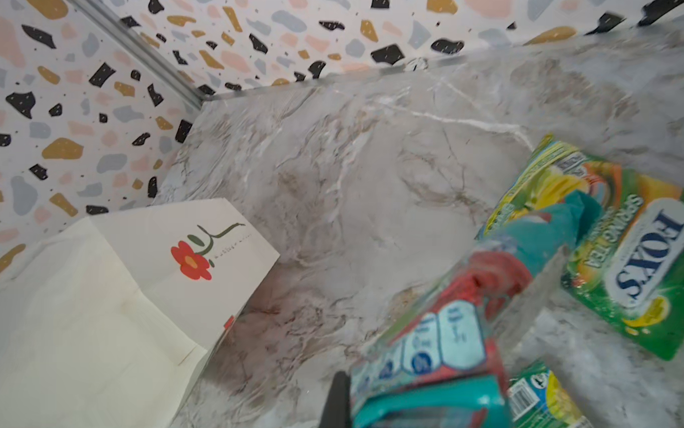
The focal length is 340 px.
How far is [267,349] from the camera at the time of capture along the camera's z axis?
43.5 cm

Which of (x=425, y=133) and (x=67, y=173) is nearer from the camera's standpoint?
(x=425, y=133)

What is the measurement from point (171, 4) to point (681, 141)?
0.76 m

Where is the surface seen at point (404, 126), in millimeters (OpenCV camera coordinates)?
(90, -118, 472)

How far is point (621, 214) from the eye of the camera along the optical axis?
0.28 metres

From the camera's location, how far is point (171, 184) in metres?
0.72

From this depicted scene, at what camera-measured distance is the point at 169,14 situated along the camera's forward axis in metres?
0.63

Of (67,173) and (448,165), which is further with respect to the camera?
(67,173)

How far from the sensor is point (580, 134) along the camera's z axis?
0.35 meters

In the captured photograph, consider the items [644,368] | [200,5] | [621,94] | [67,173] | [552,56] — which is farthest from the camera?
[67,173]

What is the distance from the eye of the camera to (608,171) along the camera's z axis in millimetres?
293

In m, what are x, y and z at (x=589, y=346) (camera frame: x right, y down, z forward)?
(0.206, 0.102, 0.277)

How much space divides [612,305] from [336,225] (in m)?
0.30

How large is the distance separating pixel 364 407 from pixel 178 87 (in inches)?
35.26

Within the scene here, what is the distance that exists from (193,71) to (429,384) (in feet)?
2.84

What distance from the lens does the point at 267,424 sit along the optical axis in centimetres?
39.4

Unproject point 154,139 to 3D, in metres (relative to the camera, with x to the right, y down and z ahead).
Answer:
(-0.439, -0.165, 0.795)

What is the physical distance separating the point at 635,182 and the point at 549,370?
17.0 cm

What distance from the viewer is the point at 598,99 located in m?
0.35

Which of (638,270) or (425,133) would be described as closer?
(638,270)

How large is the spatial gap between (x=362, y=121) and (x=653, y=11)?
0.37 meters

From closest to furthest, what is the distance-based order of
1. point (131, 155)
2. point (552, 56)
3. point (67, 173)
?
point (552, 56) → point (67, 173) → point (131, 155)

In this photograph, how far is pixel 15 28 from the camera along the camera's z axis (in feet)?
1.93
